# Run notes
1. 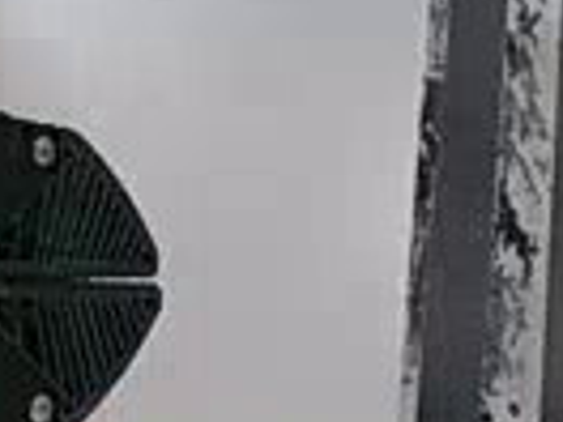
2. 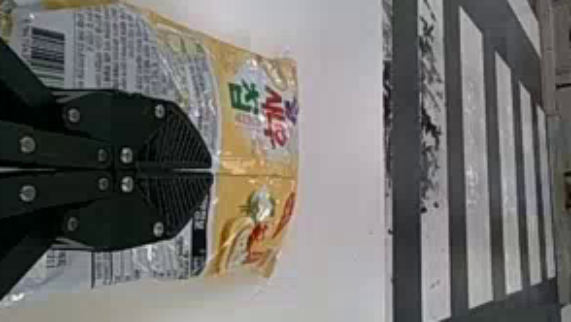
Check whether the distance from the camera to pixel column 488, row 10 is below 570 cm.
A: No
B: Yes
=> B: Yes
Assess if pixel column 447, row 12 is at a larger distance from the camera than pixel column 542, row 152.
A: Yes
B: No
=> B: No
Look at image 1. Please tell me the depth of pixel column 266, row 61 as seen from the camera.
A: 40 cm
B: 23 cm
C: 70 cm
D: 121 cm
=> A: 40 cm
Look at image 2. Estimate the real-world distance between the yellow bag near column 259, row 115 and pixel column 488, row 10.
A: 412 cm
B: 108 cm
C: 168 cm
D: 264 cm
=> A: 412 cm
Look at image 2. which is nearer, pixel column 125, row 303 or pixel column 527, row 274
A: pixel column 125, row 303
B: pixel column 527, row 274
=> A: pixel column 125, row 303
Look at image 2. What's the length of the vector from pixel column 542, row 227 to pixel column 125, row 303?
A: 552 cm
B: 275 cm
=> A: 552 cm
